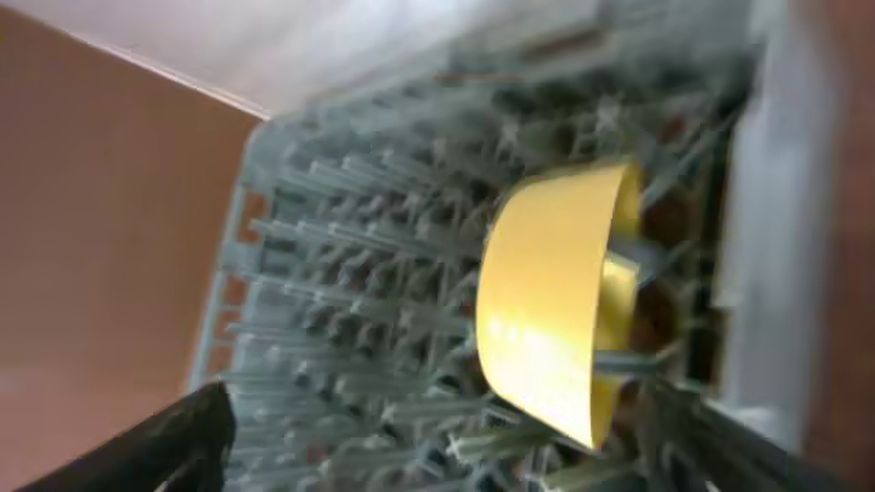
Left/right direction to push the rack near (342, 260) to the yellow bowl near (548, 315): right.
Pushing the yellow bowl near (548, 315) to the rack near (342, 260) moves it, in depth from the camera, farther
